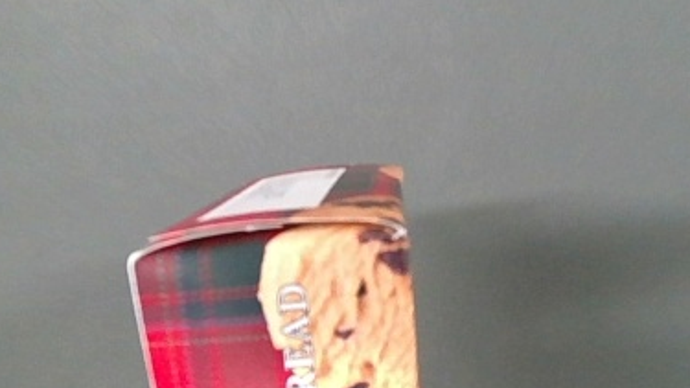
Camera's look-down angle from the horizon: 81 deg
